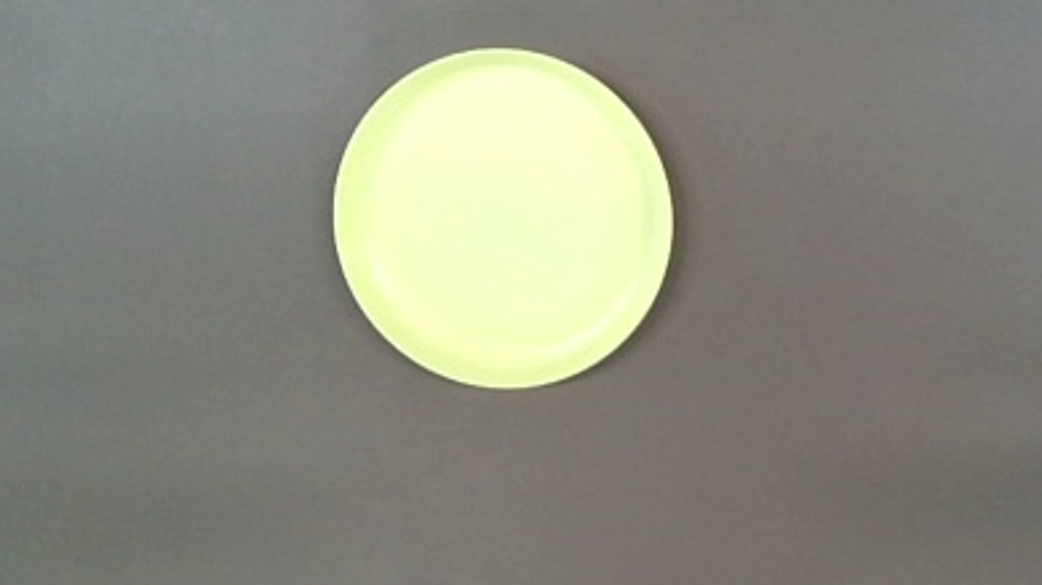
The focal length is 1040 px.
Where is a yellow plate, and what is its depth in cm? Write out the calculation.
Position in the image: (500, 193)
Edges: (335, 217), (671, 217)
Span in the image = 671 - 335 = 336 px
Real span ≈ 18.5 cm
Distance = focal length * real span / span in the image = 1040 * 18.5 / 336 = 57.3 cm
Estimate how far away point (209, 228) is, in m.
0.588
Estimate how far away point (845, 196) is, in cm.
57.4
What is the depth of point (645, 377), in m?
0.597
